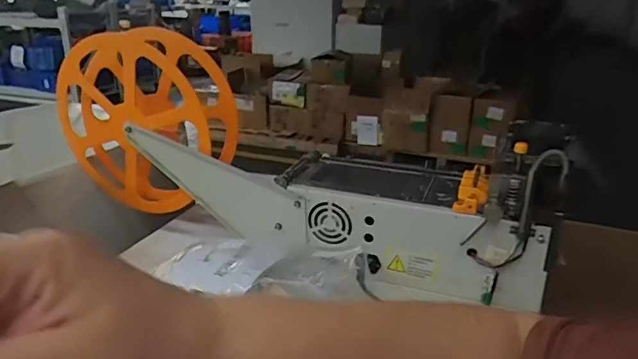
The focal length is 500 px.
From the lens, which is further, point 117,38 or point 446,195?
point 117,38

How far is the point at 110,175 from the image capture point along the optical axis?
103.6cm

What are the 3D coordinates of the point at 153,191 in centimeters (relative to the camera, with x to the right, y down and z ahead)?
(-32.6, 2.3, 98.2)

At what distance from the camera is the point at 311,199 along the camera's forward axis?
2.592 ft

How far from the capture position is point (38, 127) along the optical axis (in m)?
1.35

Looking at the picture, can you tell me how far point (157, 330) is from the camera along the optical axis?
0.20 m

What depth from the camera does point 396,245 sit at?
0.77 metres

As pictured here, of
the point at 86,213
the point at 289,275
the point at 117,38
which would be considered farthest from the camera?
the point at 86,213

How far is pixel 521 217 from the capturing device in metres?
0.69

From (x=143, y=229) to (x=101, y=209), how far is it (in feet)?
0.35

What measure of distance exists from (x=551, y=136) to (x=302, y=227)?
0.40 metres

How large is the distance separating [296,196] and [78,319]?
0.62 m

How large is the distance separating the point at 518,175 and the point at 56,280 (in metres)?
0.62

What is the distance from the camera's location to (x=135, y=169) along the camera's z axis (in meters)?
0.96

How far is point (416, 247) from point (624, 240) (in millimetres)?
682

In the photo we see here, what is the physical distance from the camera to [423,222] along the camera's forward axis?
2.435 feet

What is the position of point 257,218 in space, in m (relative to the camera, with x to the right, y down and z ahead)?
(-0.105, 0.067, 0.845)

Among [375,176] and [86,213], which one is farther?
[86,213]

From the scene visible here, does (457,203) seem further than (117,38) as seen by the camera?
No

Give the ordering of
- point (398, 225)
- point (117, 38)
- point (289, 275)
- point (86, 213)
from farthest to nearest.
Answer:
point (86, 213), point (117, 38), point (398, 225), point (289, 275)

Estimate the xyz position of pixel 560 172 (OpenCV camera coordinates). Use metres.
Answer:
(0.325, -0.009, 0.672)

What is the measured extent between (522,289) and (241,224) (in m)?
0.46

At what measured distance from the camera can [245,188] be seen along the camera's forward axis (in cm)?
82.7
